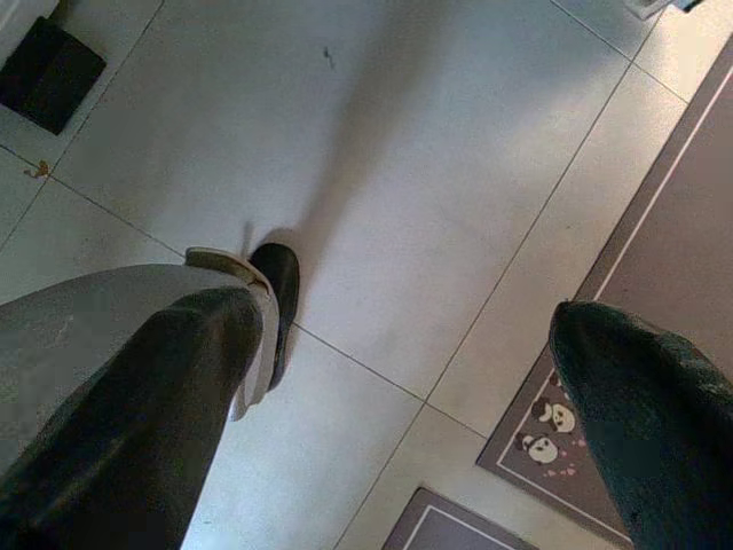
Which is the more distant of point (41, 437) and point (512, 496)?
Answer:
point (512, 496)
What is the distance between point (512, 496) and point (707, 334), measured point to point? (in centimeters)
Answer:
roughly 38.1 cm
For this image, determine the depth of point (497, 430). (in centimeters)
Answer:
roughly 66.5 cm
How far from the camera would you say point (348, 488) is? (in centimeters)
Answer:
roughly 64.9 cm
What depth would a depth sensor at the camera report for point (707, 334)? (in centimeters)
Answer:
roughly 69.3 cm
